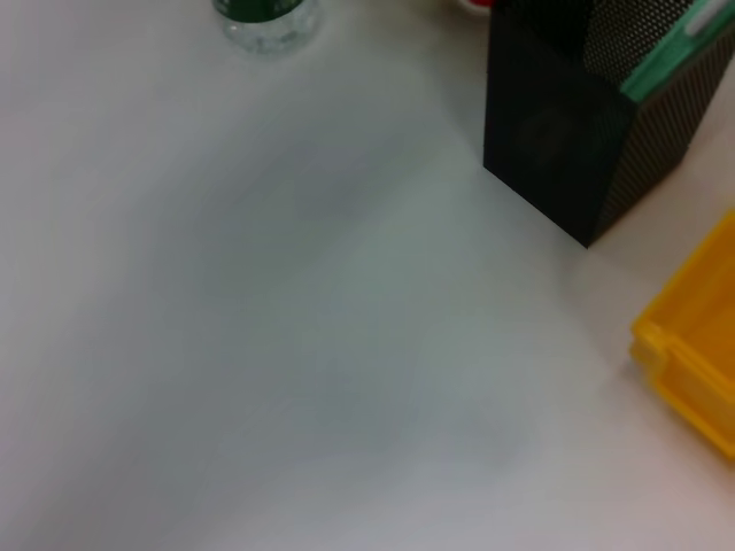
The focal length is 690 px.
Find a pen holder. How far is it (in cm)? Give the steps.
Position in the image: (567, 133)
Opposite edges: (485, 122), (699, 122)
Size in pixels = 699 - 485 = 214 px
Actual size: about 9.4 cm
Distance = focal length * actual size / size in pixels = 690 * 9.4 / 214 = 30.3 cm
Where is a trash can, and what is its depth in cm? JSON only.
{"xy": [695, 362], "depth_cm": 24.6}
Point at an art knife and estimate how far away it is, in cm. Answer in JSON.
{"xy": [671, 59], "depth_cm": 27.9}
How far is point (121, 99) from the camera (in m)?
0.415
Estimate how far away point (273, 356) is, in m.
0.334
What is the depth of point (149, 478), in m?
0.316
